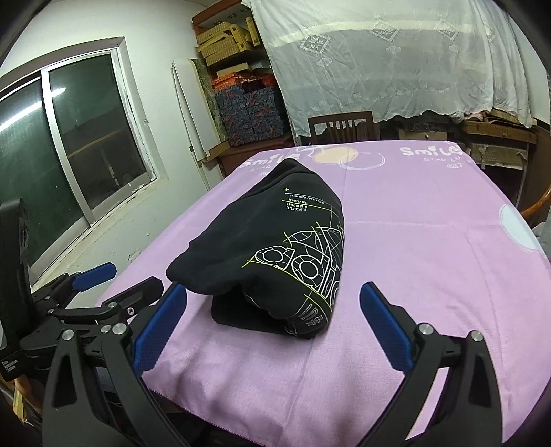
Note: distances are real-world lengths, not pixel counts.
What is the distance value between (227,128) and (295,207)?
1.650m

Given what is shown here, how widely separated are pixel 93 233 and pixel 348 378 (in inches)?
49.50

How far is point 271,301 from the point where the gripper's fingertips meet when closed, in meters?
0.056

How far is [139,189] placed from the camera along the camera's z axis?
1.185 meters

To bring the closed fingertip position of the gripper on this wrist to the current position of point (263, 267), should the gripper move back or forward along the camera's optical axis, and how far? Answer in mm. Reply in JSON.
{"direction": "forward", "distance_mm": 51}

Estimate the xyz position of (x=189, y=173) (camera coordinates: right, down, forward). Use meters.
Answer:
(-0.617, -0.379, 1.448)

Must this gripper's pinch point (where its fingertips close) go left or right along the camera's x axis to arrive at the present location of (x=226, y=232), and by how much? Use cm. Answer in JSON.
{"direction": "left", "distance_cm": 5.9}

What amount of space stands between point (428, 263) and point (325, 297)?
0.195 metres

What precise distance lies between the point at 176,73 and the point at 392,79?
144.5 centimetres

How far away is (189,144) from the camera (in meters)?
1.409

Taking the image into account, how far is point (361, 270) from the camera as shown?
28.3 centimetres

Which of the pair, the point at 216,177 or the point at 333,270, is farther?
the point at 216,177

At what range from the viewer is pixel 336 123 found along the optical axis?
1064 mm

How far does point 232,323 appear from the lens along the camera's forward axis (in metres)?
0.251

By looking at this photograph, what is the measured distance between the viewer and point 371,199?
0.426 metres

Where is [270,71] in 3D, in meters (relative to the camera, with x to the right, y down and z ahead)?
(-0.030, -1.395, 1.550)

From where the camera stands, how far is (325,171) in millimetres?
607

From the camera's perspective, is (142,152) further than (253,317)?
Yes

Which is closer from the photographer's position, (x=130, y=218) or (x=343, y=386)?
(x=343, y=386)

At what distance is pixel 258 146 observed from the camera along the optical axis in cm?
148.8

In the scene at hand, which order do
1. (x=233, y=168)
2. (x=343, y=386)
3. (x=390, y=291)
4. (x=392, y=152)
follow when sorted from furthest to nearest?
(x=233, y=168) → (x=392, y=152) → (x=390, y=291) → (x=343, y=386)

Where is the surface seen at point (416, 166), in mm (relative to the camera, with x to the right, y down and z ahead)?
(419, -171, 505)

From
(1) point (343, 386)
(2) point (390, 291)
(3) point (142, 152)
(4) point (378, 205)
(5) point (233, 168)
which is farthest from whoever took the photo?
(5) point (233, 168)

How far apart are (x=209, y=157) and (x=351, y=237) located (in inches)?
56.22

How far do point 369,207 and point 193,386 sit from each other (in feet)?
1.422

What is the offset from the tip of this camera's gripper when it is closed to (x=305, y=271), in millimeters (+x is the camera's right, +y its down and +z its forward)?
(28, 6, 61)

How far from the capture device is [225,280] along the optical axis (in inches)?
6.97
